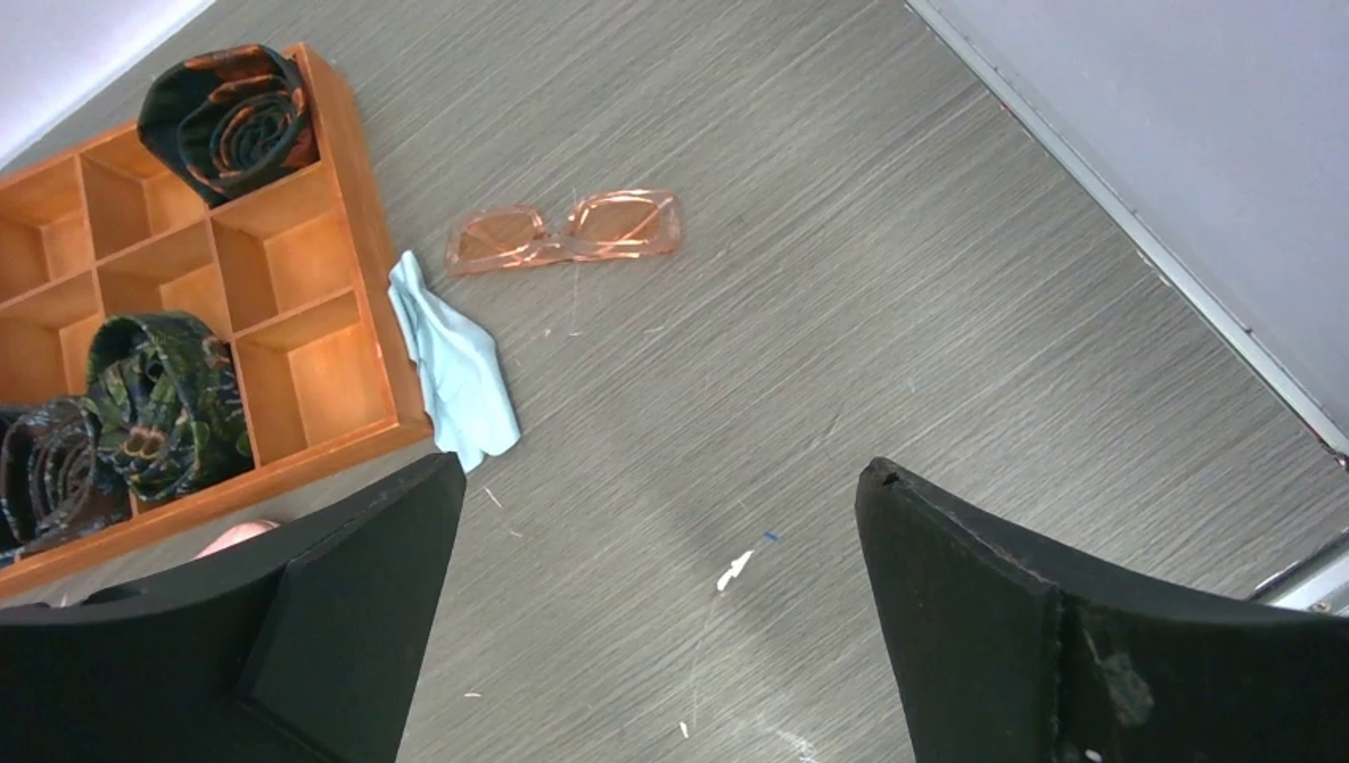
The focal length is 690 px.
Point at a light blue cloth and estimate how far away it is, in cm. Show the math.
Location: (463, 374)
Endpoints: (416, 368), (495, 343)
Span in the image = √((495 - 416)² + (368 - 343)²) = 83 px
Actual span ≈ 5.1 cm
Distance = focal length · actual span / span in the image = 690 · 5.1 / 83 = 42.4 cm
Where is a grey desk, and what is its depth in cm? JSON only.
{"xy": [891, 318], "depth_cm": 38.9}
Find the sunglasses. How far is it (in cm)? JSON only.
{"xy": [565, 234], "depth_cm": 42.0}
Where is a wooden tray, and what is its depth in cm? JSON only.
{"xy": [377, 278], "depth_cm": 41.4}
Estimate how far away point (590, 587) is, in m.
0.393
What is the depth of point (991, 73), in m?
0.400
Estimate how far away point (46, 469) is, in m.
0.398
